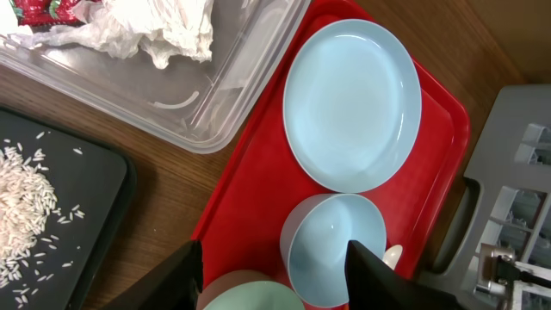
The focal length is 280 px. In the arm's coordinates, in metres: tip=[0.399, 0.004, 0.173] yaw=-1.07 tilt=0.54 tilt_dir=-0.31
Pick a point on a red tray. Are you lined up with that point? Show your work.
Red tray: pixel (264, 185)
Where the gripper would land: (197, 173)
Offset right in the image ≈ 0.067 m
Offset up in the image ≈ -0.015 m
Image right, in the arm's axes = (cos(yaw), sin(yaw)) = (cos(-1.07), sin(-1.07)) = (0.480, -0.877)
Image up, in the arm's axes = (-sin(yaw), cos(yaw)) = (0.877, 0.480)
Move = offset right × image right + offset up × image up = 0.067 × (0.480, -0.877) + (-0.015) × (0.877, 0.480) = (0.019, -0.066) m
Goal = tip + move = (0.399, 0.004) + (0.019, -0.066) = (0.418, -0.062) m
Distance to move = √(0.019² + (-0.066)²) = 0.069 m
Lined up (within 0.02 m)? 0.069 ≥ 0.02, so no
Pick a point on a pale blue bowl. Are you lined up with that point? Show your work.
Pale blue bowl: pixel (353, 96)
Where the gripper would land: (197, 173)
Offset right in the image ≈ 0.172 m
Offset up in the image ≈ 0.080 m
Image right, in the arm's axes = (cos(yaw), sin(yaw)) = (cos(-1.07), sin(-1.07)) = (0.480, -0.877)
Image up, in the arm's axes = (-sin(yaw), cos(yaw)) = (0.877, 0.480)
Move = offset right × image right + offset up × image up = 0.172 × (0.480, -0.877) + 0.080 × (0.877, 0.480) = (0.153, -0.112) m
Goal = tip + move = (0.399, 0.004) + (0.153, -0.112) = (0.552, -0.108) m
Distance to move = √(0.153² + (-0.112)²) = 0.190 m
Lined up (within 0.02 m)? 0.190 ≥ 0.02, so no
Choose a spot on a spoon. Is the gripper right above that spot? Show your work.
Spoon: pixel (393, 253)
Where the gripper would land: (197, 173)
Offset right in the image ≈ 0.241 m
Offset up in the image ≈ -0.116 m
Image right, in the arm's axes = (cos(yaw), sin(yaw)) = (cos(-1.07), sin(-1.07)) = (0.480, -0.877)
Image up, in the arm's axes = (-sin(yaw), cos(yaw)) = (0.877, 0.480)
Move = offset right × image right + offset up × image up = 0.241 × (0.480, -0.877) + (-0.116) × (0.877, 0.480) = (0.014, -0.267) m
Goal = tip + move = (0.399, 0.004) + (0.014, -0.267) = (0.413, -0.263) m
Distance to move = √(0.014² + (-0.267)²) = 0.267 m
Lined up (within 0.02 m)? 0.267 ≥ 0.02, so no
